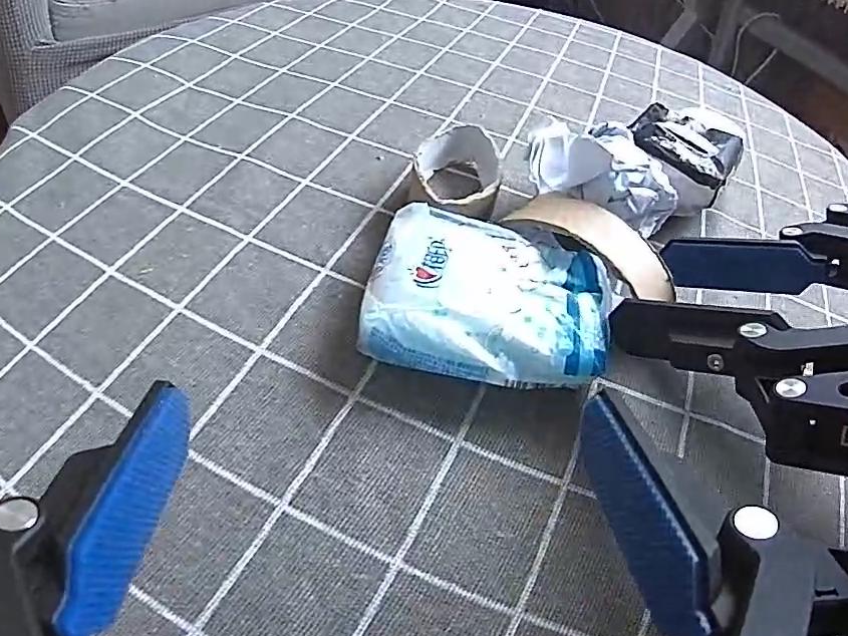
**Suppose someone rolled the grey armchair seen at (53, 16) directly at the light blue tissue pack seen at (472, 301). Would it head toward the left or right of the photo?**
right

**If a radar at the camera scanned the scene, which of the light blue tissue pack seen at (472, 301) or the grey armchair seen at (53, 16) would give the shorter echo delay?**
the light blue tissue pack

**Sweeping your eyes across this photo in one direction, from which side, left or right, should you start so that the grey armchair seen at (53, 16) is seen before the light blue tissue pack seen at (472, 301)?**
left

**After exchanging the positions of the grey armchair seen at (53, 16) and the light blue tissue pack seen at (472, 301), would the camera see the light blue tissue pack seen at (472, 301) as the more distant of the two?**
yes

